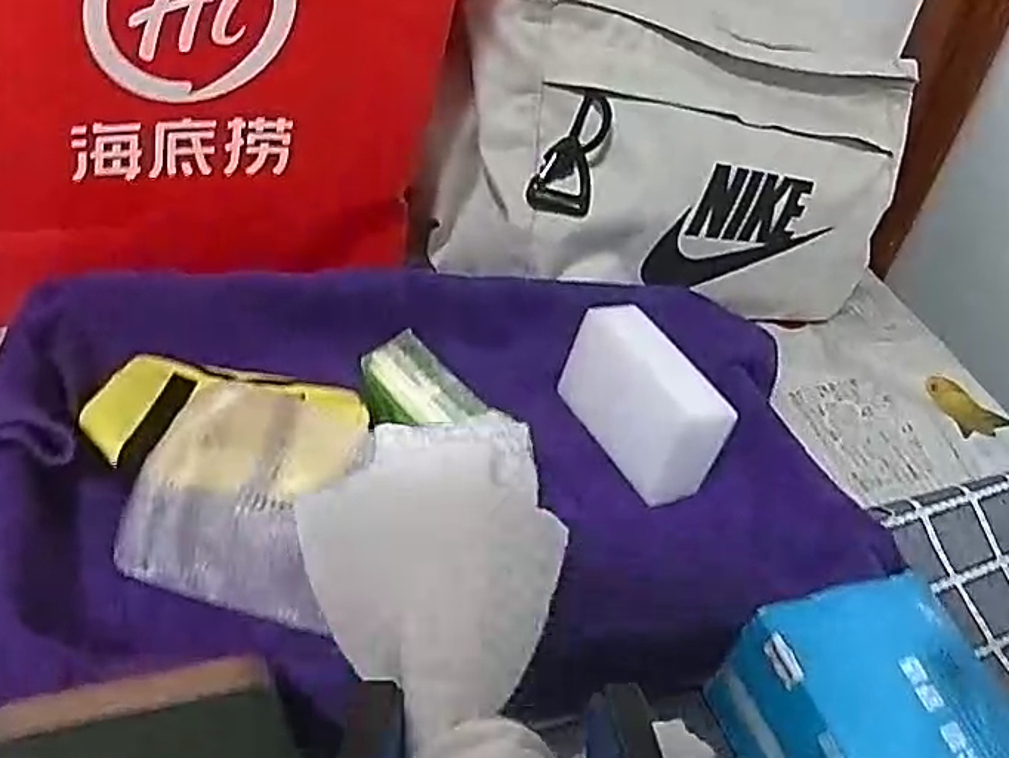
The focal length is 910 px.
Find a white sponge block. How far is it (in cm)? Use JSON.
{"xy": [629, 382], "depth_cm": 39.8}
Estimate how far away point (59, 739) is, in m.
0.201
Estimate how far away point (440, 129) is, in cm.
44.2
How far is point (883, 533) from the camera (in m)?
0.366
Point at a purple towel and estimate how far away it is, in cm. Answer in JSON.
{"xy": [752, 549], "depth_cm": 39.4}
